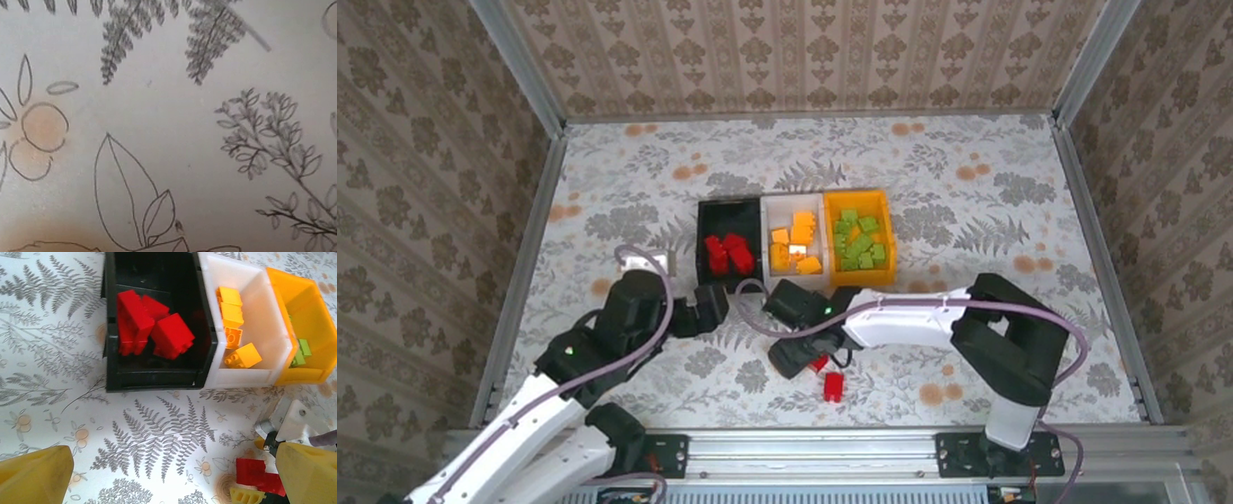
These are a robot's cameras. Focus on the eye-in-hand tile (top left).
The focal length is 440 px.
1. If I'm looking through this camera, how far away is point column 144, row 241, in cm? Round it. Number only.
10
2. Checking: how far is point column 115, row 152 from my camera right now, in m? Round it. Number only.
0.10
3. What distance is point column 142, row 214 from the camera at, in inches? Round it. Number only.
4
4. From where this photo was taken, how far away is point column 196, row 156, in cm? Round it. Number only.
9
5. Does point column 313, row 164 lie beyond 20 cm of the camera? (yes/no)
No.
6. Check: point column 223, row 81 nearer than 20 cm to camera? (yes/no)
Yes.
